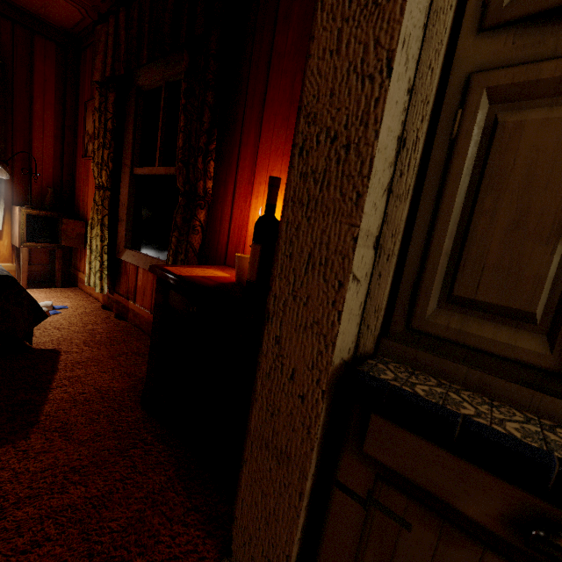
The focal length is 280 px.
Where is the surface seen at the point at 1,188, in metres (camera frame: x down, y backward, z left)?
(-1.01, -3.06, 3.05)

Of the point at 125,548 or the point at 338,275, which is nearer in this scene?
the point at 338,275

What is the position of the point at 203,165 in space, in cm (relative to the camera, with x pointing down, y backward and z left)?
(-72, -174, 48)

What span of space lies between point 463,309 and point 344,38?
0.66 meters

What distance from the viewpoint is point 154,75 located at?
231cm

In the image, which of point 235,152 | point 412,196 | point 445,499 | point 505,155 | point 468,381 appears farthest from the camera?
point 235,152

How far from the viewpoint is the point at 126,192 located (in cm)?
266

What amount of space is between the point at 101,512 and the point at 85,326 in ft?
6.27

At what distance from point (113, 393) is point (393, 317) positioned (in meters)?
1.69

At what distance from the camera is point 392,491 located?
0.60 metres

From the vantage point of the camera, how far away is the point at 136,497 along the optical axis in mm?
1091

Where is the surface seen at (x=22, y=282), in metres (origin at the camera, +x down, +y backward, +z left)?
(0.01, -3.17, 2.92)

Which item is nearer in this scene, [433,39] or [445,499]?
[445,499]

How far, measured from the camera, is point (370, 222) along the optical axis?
2.12 feet

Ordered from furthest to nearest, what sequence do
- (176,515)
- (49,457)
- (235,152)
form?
1. (235,152)
2. (49,457)
3. (176,515)

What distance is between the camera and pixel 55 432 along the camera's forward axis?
4.36ft

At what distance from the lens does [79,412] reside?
4.86 ft

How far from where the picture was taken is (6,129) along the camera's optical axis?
10.1ft

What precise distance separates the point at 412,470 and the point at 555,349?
1.20ft

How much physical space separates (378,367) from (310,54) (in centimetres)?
76

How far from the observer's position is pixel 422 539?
569mm

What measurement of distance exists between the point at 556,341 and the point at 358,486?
0.52 metres

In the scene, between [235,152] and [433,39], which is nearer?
[433,39]
